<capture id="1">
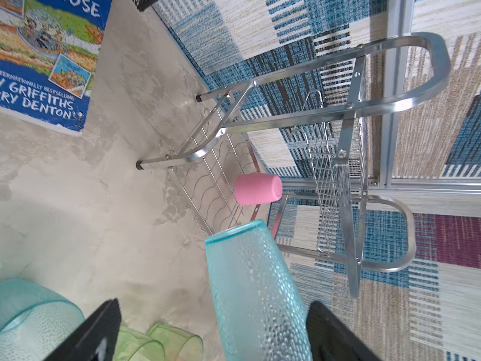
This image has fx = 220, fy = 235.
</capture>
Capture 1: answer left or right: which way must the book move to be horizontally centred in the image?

right

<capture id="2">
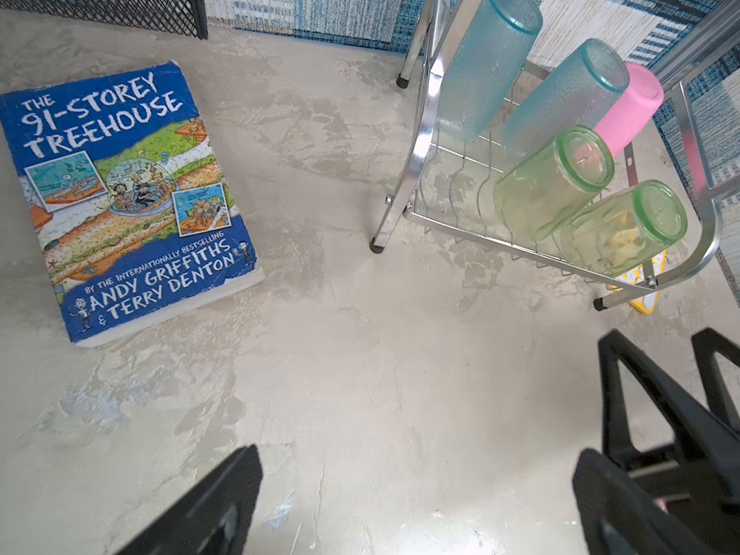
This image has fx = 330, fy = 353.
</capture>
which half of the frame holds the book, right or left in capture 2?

left

